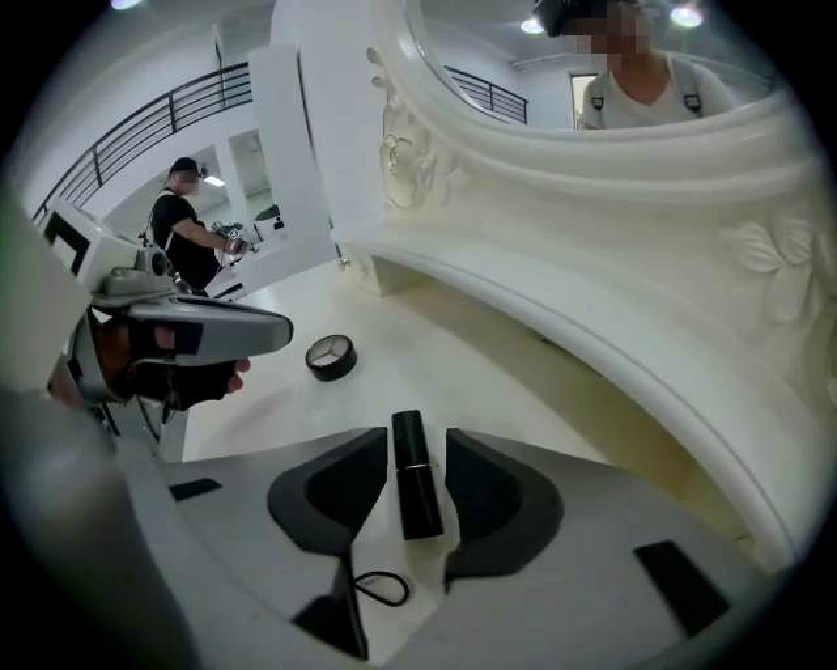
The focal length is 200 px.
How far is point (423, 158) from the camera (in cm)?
22.4
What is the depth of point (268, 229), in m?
1.929
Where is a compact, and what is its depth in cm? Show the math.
Position in the image: (330, 356)
Edges: (311, 372), (352, 342)
Size in pixels = sqrt((352 - 311)**2 + (372 - 342)**2) = 51 px
Physical size ~ 4.8 cm
Distance from the camera = focal length * physical size / size in pixels = 200 * 4.8 / 51 = 18.8 cm
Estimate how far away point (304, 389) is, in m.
0.171
